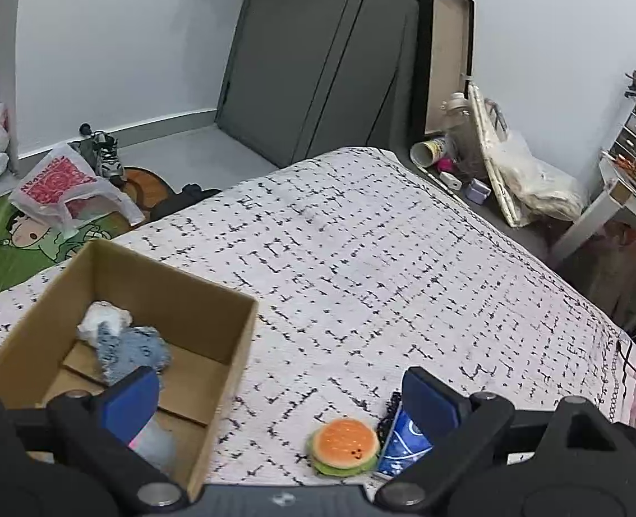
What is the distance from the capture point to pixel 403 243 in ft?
2.007

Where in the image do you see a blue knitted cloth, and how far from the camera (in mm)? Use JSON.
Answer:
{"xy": [132, 349], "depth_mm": 309}

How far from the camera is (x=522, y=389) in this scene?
0.441 m

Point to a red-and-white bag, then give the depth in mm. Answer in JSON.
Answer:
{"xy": [61, 184], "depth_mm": 981}

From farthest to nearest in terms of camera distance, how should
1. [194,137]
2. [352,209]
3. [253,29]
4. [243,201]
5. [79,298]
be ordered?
[194,137] > [253,29] > [352,209] > [243,201] > [79,298]

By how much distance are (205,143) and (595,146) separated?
140.7 centimetres

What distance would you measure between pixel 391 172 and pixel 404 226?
0.173m

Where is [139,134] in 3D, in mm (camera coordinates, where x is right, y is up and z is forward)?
(-665, 476, 1432)

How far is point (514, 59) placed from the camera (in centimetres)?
101.0

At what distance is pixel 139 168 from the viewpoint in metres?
1.321

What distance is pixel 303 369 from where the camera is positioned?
1.303 feet

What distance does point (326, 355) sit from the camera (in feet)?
1.359

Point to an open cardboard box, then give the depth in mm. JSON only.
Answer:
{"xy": [179, 284], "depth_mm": 320}

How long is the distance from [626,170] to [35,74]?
158.9 centimetres

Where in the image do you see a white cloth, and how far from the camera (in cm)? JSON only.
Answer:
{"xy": [106, 318], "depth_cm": 32.3}

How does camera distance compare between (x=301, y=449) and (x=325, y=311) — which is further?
(x=325, y=311)

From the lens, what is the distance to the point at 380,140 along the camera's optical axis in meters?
1.362

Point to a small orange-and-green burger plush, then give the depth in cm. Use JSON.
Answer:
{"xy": [344, 445], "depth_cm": 31.4}

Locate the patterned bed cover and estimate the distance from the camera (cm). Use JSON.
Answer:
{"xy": [399, 245], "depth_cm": 60.4}

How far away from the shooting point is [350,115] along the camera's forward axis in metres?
1.394

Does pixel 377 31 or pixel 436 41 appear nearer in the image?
pixel 436 41

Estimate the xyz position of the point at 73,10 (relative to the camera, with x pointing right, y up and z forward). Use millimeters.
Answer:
(-695, 741, 912)

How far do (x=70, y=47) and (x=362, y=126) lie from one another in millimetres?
993
